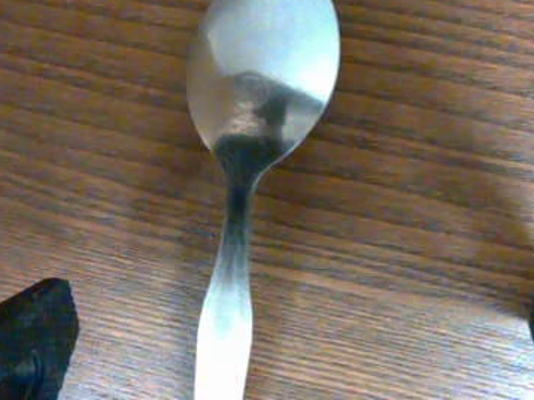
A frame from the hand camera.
**Question:** What's the along-axis gap between the gripper tips and the spoon? I need it in cm. Just the number.
**Answer:** 1.6

**Question:** How far do you have to raise or lower the gripper, in its own frame, to point straight at the spoon? I need it in cm. Just the number. Positive means up.
**Answer:** 4.7

**Question:** what's the side-to-side gap from the fingers to the spoon
I need it in cm. Just the number. Use signs: + is right.
**Answer:** -0.7

